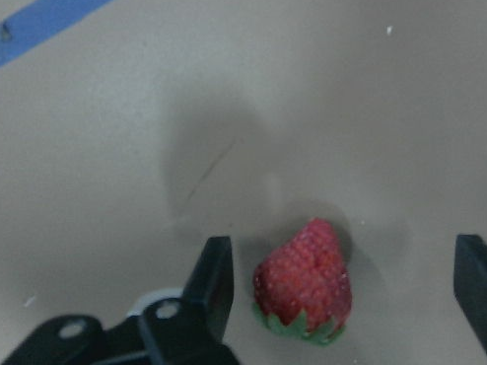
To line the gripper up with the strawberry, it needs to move 0.5in left.
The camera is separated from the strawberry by 5.4in.
